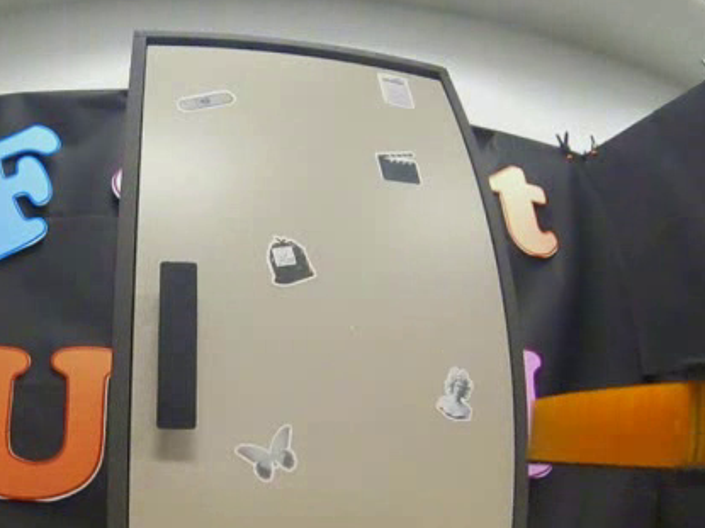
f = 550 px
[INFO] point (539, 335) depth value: 125.2 centimetres
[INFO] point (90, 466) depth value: 74.5 centimetres
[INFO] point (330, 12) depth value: 214.5 centimetres
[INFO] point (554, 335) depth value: 127.1 centimetres
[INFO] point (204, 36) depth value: 63.0 centimetres
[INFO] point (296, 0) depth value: 215.2 centimetres
